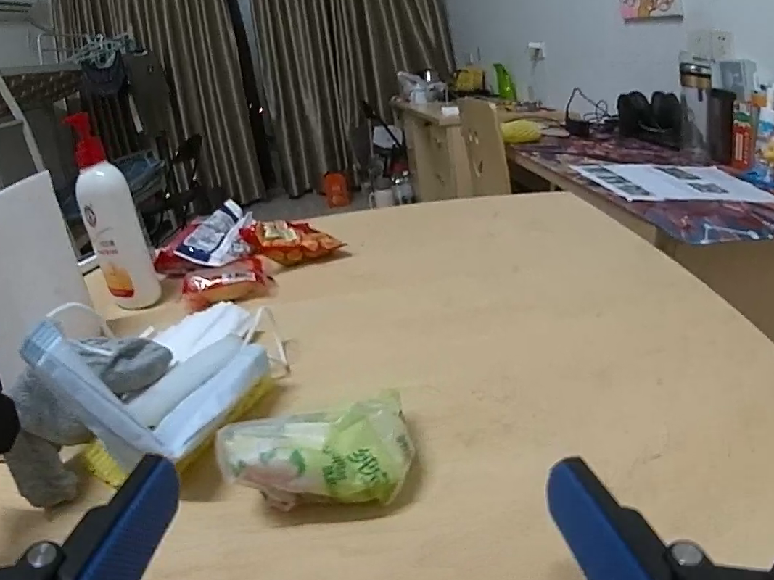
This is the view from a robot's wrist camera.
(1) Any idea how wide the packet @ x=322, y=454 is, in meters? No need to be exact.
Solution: 0.04 m
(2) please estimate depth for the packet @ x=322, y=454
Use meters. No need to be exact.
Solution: 0.16 m
